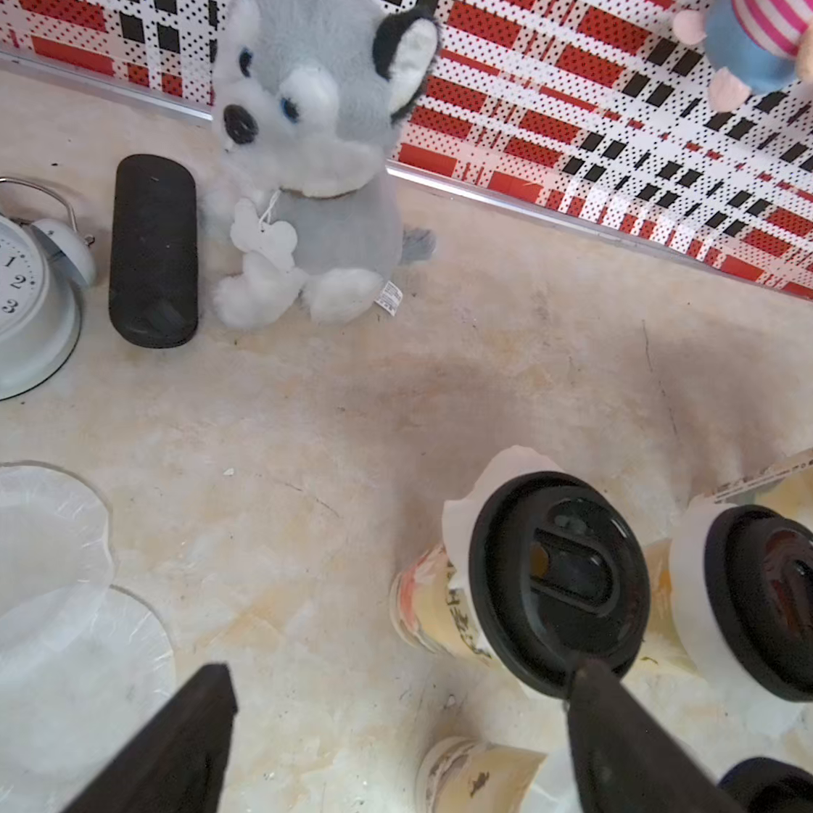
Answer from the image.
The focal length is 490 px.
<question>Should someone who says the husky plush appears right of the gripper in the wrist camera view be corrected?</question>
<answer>yes</answer>
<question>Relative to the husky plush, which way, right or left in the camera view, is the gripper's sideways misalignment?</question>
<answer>right</answer>
